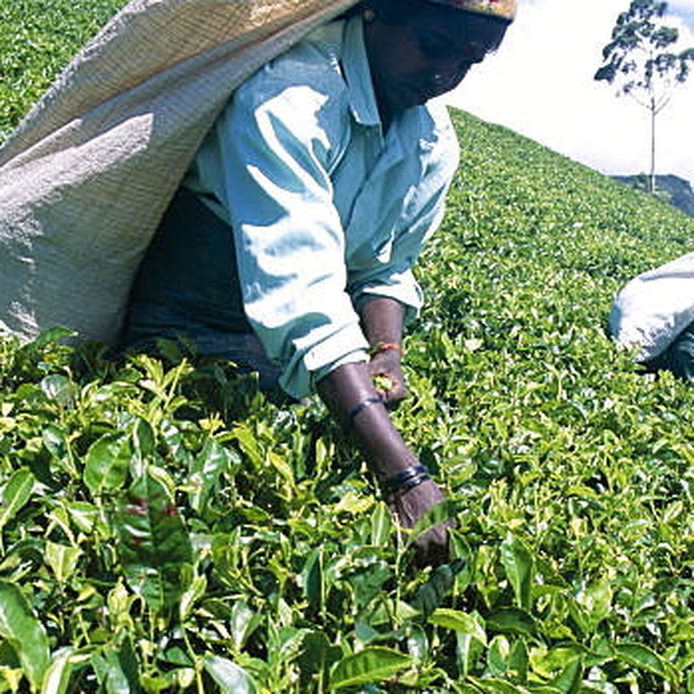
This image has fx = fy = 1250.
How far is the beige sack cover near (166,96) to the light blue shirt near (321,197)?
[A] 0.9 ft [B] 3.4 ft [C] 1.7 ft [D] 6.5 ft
[A] 0.9 ft
